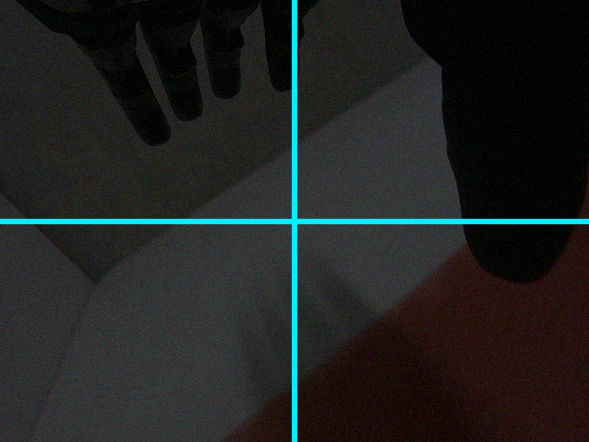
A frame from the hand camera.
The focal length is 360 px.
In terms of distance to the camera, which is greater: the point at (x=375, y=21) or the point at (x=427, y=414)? The point at (x=375, y=21)
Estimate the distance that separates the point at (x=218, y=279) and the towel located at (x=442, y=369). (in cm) 26.4 centimeters
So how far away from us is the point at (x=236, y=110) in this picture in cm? 62.5 centimeters
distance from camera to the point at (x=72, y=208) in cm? 59.9 centimeters
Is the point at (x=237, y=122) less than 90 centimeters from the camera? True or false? True
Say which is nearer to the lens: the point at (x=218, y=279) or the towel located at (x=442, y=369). The towel located at (x=442, y=369)
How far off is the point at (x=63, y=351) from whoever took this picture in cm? 45.2 centimeters
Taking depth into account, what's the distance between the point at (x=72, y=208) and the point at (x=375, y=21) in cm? 62.1 centimeters
